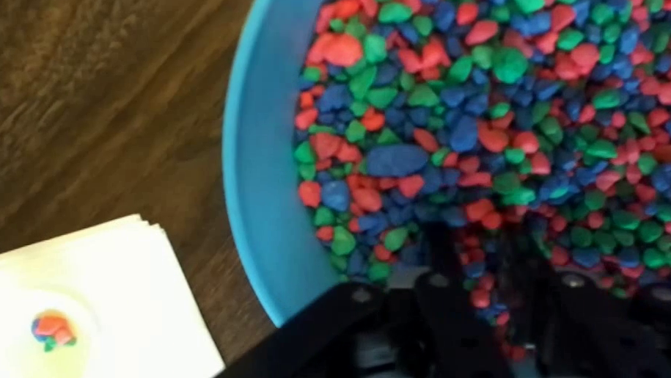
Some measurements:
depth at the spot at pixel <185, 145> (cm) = 20.0
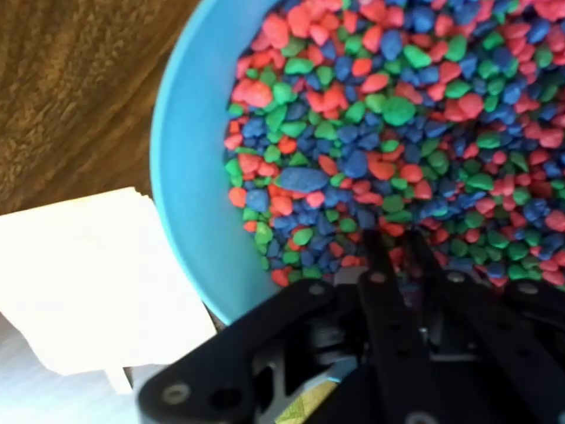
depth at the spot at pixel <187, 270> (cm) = 15.4
